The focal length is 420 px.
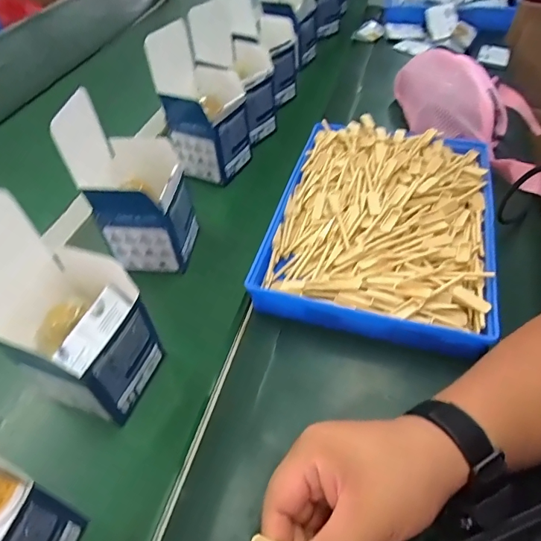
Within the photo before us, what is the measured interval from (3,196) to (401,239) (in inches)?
14.48

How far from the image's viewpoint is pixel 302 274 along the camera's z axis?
0.462 metres

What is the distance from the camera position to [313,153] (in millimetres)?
556

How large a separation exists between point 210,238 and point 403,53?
601 mm

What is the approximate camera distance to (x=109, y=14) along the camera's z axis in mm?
1069

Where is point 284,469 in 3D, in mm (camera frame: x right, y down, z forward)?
(8, 122, 261)

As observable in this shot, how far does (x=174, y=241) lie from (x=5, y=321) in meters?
0.178

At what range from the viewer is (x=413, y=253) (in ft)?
1.464

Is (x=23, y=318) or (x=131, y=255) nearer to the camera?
(x=23, y=318)

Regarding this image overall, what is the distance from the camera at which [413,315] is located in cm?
40.0

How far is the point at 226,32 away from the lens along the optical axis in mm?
632

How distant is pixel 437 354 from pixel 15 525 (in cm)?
34.4

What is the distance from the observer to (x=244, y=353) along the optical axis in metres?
0.411

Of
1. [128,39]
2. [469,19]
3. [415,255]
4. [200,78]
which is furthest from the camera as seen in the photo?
[128,39]

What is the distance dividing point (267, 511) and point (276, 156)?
56.3 centimetres

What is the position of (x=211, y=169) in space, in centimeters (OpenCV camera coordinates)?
(-8.1, -13.8, 58.0)

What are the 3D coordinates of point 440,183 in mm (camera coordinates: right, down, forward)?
(199, -102, 499)

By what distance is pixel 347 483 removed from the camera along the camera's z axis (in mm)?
246

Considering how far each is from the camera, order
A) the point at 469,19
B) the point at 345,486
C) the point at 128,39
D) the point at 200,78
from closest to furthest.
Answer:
the point at 345,486, the point at 200,78, the point at 469,19, the point at 128,39

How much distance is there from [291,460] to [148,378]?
0.181 meters

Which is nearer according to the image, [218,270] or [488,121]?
[218,270]

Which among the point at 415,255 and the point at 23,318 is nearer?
the point at 23,318

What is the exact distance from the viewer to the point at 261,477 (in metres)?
0.342
